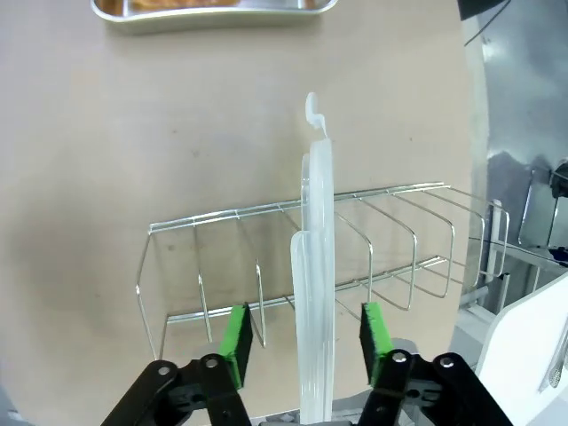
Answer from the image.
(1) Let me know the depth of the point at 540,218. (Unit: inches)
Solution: About 57.1 in.
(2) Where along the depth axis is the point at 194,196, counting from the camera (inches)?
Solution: That's 10.3 in.
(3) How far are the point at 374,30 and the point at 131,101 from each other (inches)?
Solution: Close to 8.8 in.
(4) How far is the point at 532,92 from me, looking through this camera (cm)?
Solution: Around 128.7 cm.
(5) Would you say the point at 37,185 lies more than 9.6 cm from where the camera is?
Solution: Yes
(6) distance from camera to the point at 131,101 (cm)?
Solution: Its depth is about 23.6 cm.
